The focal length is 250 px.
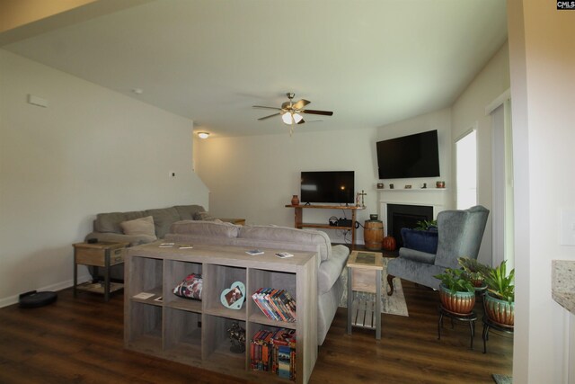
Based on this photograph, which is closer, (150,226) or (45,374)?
(45,374)

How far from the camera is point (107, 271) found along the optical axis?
2.83 m

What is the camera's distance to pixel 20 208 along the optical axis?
9.18ft

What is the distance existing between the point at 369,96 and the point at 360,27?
1748 mm

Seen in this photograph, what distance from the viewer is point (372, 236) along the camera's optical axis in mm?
5207

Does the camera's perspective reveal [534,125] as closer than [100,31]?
Yes

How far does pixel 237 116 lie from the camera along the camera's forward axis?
4.97 m

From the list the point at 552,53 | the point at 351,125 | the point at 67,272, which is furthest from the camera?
the point at 351,125

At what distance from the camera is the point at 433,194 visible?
466cm

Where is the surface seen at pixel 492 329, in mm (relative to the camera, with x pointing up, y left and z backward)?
(-1022, -1526, -1838)

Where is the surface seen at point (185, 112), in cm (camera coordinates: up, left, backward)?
(155, 201, -486)

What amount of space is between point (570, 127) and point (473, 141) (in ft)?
10.4

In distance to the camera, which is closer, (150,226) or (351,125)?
(150,226)

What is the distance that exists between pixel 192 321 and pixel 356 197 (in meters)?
4.51

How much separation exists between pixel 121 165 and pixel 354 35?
3.80 meters

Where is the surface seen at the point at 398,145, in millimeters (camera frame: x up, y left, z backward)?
(953, -2263, -5043)

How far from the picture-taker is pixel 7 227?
2701 mm

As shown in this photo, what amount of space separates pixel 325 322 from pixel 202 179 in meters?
6.19

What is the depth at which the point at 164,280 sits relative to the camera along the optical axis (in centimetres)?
185

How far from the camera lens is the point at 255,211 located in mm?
6754

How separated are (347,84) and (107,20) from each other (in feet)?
8.93

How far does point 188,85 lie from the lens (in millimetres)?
3551

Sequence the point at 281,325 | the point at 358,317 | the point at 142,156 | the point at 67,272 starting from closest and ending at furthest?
the point at 281,325
the point at 358,317
the point at 67,272
the point at 142,156
